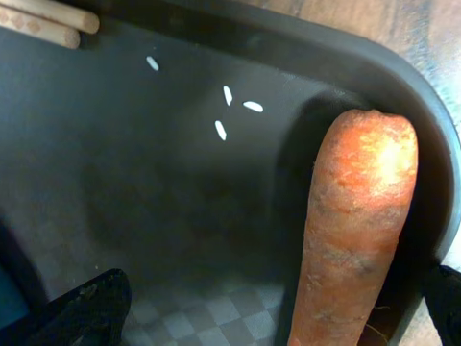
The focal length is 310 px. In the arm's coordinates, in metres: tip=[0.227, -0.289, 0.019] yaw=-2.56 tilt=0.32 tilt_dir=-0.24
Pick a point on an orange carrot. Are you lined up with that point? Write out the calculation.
Orange carrot: pixel (364, 178)
Where the gripper would land: (290, 247)
Gap right in the image ≈ 0.024 m
Gap up in the image ≈ 0.035 m
Image right, in the arm's axes = (cos(yaw), sin(yaw)) = (cos(-2.56), sin(-2.56)) = (-0.836, -0.549)
Image up, in the arm's axes = (-sin(yaw), cos(yaw)) = (0.549, -0.836)
Move = gap right × image right + gap up × image up = 0.024 × (-0.836, -0.549) + 0.035 × (0.549, -0.836) = (-0.001, -0.042) m
New position = tip + move = (0.227, -0.289) + (-0.001, -0.042) = (0.226, -0.331) m
Length of the move = √((-0.001)² + (-0.042)²) = 0.042 m
Lined up (within 0.02 m)? 0.042 ≥ 0.02, so no
